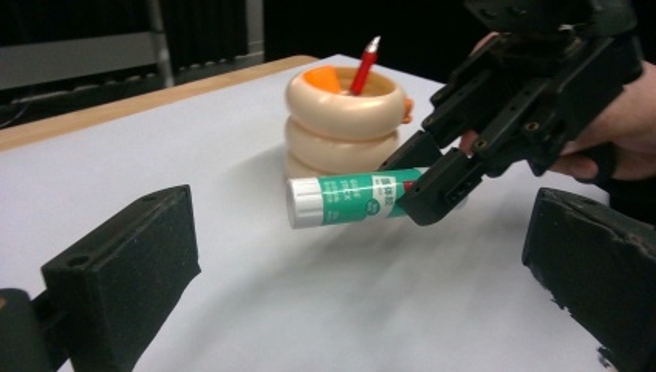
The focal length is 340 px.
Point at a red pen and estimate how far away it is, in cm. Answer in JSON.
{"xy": [370, 55], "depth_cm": 29.8}
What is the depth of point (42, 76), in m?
1.404
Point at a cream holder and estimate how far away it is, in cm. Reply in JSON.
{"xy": [341, 126], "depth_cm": 25.2}
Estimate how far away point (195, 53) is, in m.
2.360
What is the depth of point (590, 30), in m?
0.150
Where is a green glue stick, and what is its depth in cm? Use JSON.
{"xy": [345, 197], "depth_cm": 16.3}
